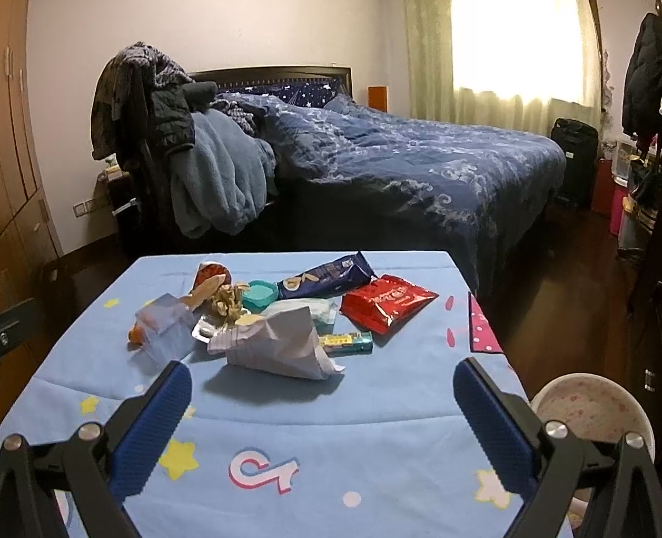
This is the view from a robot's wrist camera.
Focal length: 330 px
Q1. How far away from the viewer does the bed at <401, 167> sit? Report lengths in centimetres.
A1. 80.4 centimetres

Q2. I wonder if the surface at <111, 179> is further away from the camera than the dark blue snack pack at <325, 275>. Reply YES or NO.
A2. YES

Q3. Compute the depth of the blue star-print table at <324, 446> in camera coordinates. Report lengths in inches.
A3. 9.2 inches

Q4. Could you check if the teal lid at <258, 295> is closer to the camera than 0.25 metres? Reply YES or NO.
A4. NO

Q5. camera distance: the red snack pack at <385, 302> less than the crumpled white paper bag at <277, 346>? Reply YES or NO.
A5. NO

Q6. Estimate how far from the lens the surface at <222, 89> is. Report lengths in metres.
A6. 2.080 metres

